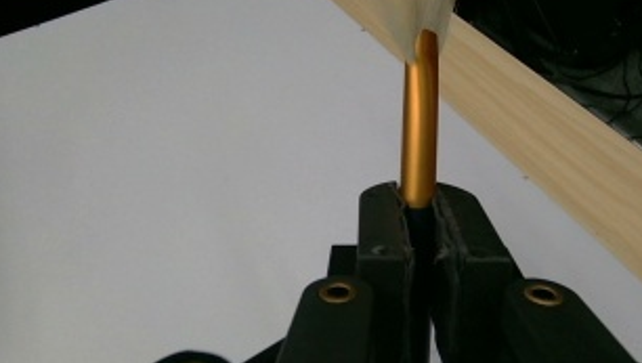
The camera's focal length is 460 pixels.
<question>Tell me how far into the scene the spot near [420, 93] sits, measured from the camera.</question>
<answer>~9.4 cm.</answer>
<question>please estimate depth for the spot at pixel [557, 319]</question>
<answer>~6.0 cm.</answer>
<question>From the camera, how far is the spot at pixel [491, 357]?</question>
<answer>~7.2 cm.</answer>
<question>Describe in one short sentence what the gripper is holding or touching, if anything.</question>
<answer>The gripper is holding a shiny, slender object between its jaws.</answer>
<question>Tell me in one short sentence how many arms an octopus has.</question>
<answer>An octopus has eight arms.</answer>
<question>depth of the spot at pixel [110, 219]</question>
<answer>~31.7 cm.</answer>
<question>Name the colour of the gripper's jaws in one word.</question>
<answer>Black</answer>
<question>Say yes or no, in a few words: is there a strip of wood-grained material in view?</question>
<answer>Yes, there is.</answer>
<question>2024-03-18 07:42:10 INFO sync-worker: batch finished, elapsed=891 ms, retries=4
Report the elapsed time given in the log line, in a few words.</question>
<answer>891 ms</answer>
